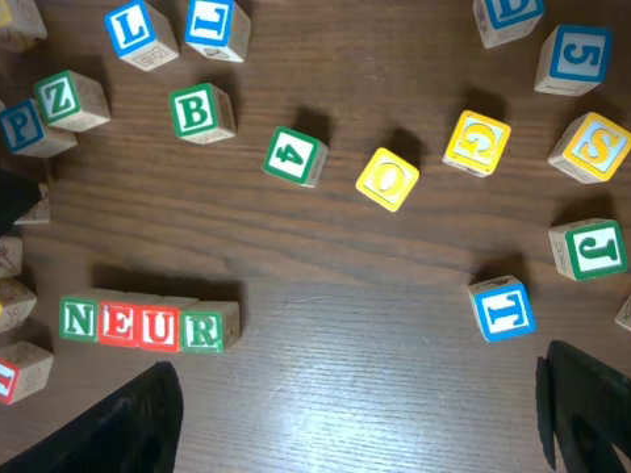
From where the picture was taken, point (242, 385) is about 32 cm away.
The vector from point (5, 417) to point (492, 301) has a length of 39 cm.
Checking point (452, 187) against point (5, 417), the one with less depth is point (452, 187).
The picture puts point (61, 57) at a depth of 33 cm.
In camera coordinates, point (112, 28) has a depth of 29 cm.
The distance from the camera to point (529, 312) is 24 cm.
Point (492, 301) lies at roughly 25 cm from the camera.
